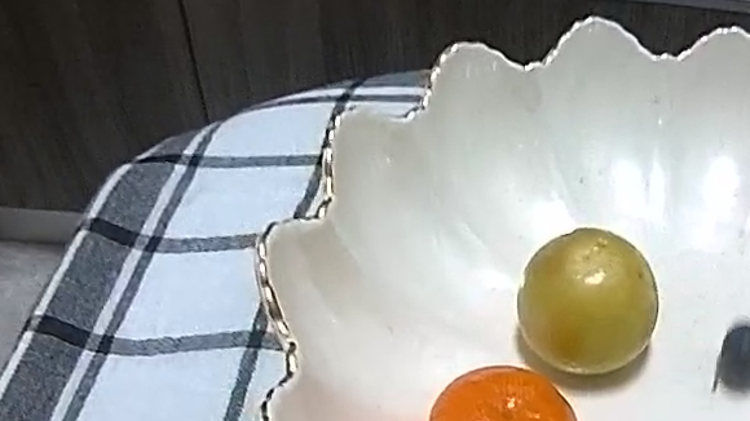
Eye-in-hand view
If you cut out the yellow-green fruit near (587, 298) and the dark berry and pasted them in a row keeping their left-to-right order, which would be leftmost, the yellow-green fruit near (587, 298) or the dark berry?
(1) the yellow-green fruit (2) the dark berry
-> 1
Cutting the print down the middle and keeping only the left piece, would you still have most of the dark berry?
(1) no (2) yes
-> 1
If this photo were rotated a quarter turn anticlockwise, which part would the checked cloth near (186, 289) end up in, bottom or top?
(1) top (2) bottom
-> 2
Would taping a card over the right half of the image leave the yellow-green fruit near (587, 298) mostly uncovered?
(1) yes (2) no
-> 2
